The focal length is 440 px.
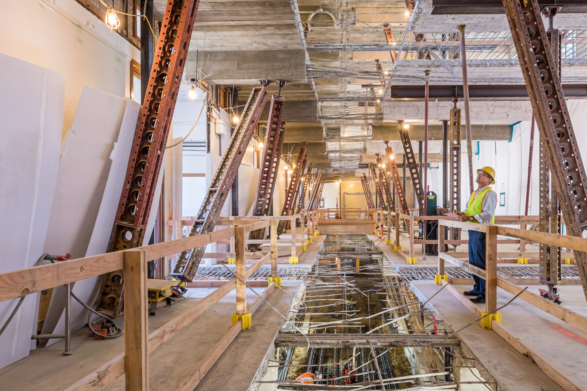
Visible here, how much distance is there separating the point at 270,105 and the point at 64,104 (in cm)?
760

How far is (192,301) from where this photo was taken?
7.73 metres

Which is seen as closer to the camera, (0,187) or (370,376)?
(0,187)

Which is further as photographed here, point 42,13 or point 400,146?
point 400,146

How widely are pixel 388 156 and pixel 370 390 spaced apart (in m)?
15.7

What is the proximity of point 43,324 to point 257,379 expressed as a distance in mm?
3266

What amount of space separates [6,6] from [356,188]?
194 feet

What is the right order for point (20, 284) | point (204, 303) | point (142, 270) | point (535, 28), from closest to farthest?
point (20, 284)
point (142, 270)
point (204, 303)
point (535, 28)

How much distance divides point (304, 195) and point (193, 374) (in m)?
24.5

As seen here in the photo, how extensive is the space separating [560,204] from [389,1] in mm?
6534

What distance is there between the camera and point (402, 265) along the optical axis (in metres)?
11.2

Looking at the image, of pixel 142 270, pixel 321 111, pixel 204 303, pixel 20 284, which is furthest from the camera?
pixel 321 111

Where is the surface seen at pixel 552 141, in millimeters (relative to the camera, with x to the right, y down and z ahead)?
(3042, -633, 4912)

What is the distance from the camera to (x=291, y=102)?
16.6 meters

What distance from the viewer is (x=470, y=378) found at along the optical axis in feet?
19.8

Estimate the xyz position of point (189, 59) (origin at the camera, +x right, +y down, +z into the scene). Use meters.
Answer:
(-2.58, -3.46, 11.28)

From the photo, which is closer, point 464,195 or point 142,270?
point 142,270

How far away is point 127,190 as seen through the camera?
20.7ft

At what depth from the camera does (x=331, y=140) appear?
1020 inches

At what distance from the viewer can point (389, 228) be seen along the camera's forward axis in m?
17.4

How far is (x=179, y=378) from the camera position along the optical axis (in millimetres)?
4275

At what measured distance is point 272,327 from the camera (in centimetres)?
603

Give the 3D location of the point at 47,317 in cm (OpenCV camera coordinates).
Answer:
(-299, 149, 572)
